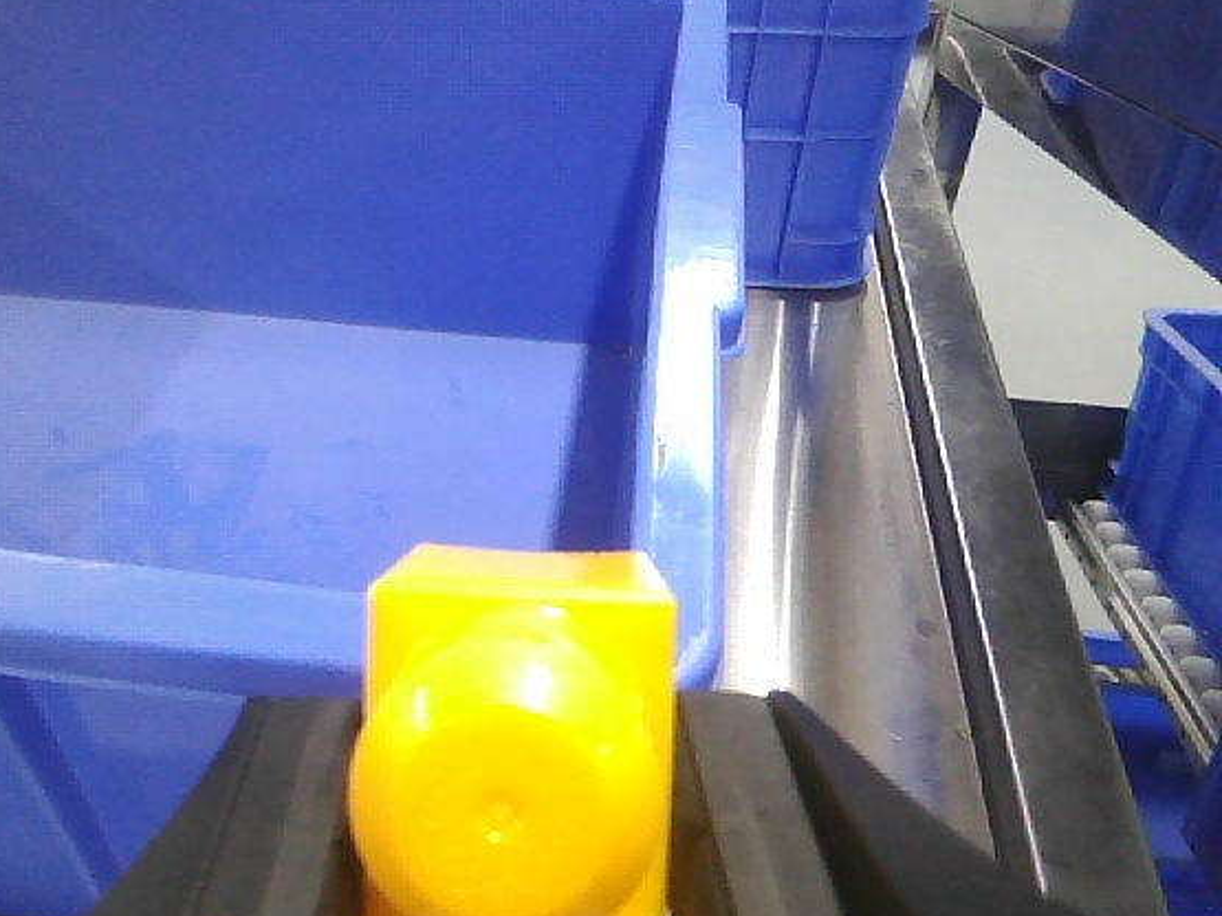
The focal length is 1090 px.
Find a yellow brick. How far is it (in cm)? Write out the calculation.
Position in the image: (514, 809)
Edge pixels: (348, 794), (671, 806)
Apparent size = √((671 - 348)² + (806 - 794)²) = 323 px
Real size ≈ 2.7 cm
Depth = focal length · real size / apparent size = 1090 · 2.7 / 323 = 9.1 cm
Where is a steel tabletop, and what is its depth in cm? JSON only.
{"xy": [848, 544], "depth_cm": 44.5}
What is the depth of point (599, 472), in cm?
46.6
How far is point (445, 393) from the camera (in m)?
0.508
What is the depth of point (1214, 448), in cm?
82.6
